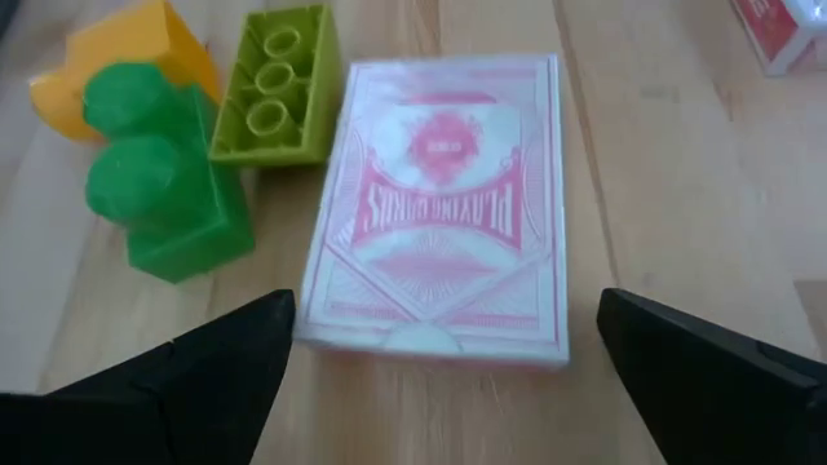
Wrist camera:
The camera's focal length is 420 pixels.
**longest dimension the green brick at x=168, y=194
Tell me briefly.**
around 6.8 cm

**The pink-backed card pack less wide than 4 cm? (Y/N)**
N

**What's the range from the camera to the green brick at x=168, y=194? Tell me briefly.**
Roughly 11.0 cm.

